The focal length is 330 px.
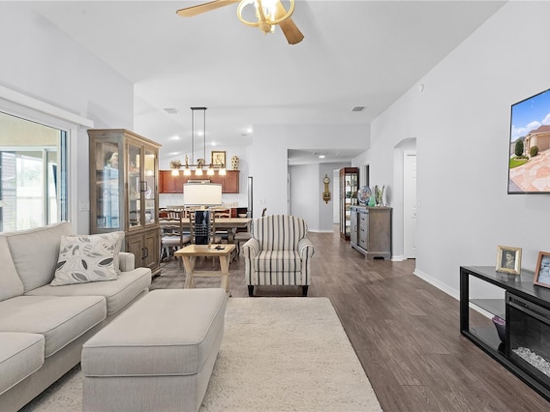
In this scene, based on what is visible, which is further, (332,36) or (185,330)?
(332,36)

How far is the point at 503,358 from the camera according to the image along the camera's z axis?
2229 mm

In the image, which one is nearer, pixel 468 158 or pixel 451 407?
pixel 451 407

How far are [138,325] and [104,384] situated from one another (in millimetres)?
307

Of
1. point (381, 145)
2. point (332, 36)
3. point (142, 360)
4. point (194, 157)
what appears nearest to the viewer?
point (142, 360)

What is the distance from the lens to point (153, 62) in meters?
4.08

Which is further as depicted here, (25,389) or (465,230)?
(465,230)

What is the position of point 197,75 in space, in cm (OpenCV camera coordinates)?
(-106, -177, 449)

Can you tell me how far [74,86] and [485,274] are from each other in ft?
14.3

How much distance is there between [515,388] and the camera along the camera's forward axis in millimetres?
1971

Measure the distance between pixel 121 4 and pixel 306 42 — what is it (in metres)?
1.80

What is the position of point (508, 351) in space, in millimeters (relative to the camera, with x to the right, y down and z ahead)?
(1585, 987, 2199)

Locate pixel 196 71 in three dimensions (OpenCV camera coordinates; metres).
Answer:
(-1.03, -1.77, 4.32)

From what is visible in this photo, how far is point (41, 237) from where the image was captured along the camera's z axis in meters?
2.69

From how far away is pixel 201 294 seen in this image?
2.34m

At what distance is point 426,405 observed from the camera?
181 cm

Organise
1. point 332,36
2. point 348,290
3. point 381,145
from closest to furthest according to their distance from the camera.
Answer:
point 332,36, point 348,290, point 381,145

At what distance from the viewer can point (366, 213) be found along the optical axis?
6193 mm

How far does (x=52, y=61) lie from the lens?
3.32 meters

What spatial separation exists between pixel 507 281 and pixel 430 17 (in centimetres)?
243

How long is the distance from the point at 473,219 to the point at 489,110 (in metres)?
1.07

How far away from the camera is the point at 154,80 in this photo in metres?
4.70

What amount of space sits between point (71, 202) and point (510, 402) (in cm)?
421
